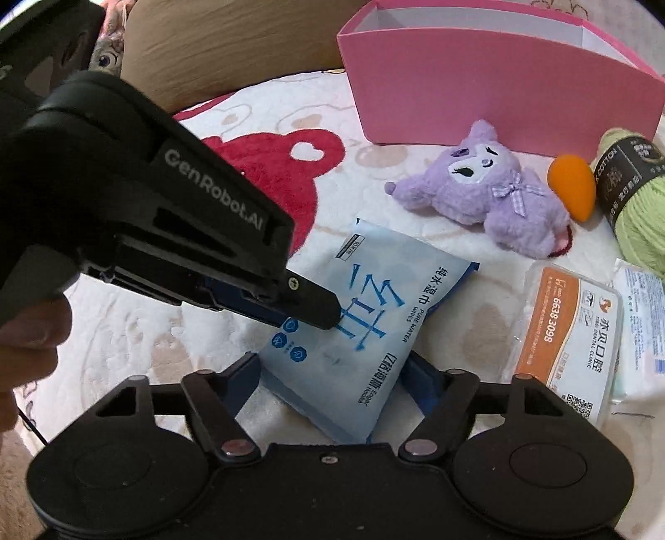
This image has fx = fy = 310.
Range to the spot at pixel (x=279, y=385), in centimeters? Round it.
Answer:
14 cm
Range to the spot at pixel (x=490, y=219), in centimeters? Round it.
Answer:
17 cm
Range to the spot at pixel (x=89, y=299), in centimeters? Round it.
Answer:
27 cm
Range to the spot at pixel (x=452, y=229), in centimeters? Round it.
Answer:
20 cm
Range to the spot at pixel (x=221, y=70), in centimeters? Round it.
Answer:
40 cm
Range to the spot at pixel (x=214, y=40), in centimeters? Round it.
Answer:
36 cm
